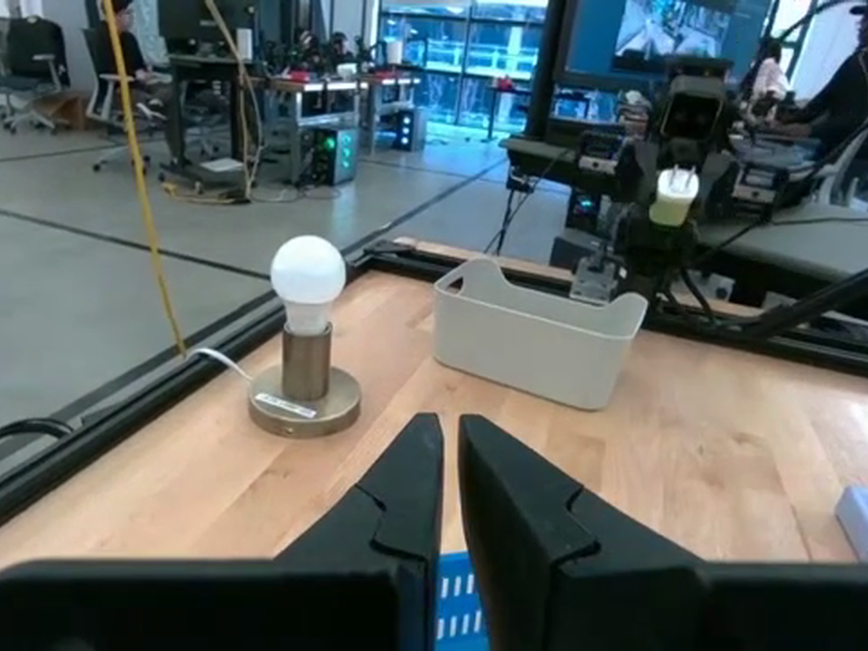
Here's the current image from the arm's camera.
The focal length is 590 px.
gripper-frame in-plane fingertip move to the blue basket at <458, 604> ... 0.02 m right, 0.19 m down
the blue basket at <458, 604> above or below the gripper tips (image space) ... below
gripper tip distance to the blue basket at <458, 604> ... 0.24 m
